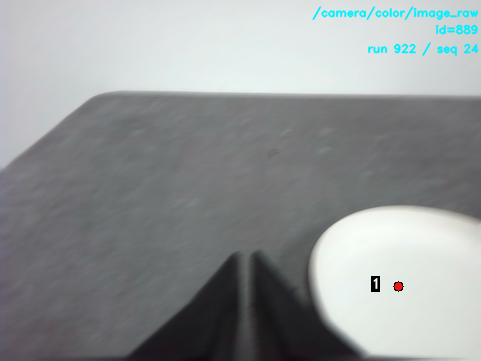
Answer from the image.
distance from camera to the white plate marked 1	28.5cm
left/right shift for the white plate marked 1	right: 12.5cm
